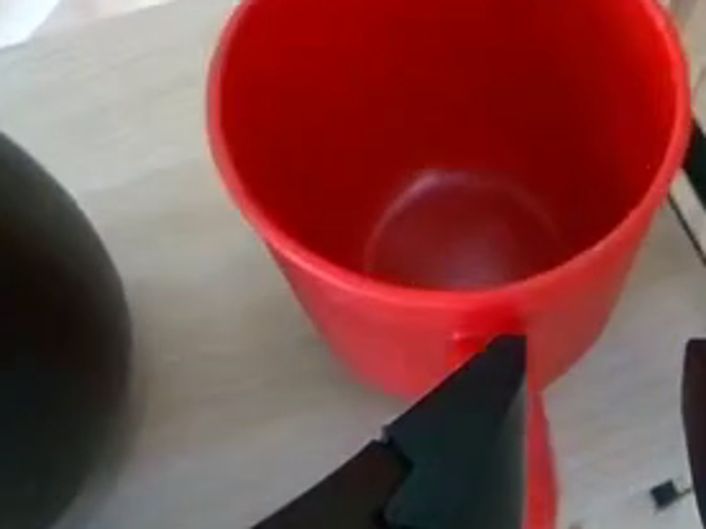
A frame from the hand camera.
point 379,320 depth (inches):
5.7
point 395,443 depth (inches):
3.0
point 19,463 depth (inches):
6.6
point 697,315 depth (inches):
8.5
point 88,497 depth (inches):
8.8
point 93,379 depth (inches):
7.2
